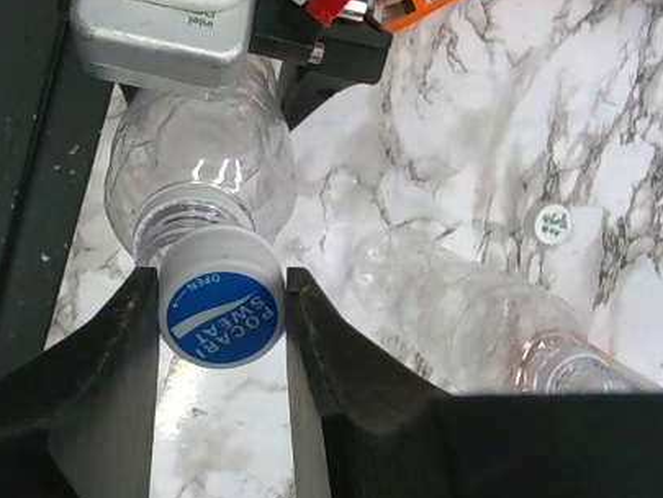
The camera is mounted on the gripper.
Would the test x > width / 2 evaluate to true for the bottle seen at (202, 169)? No
If the photo were flipped vertically, which side would the bottle seen at (202, 169) be on, left or right? Left
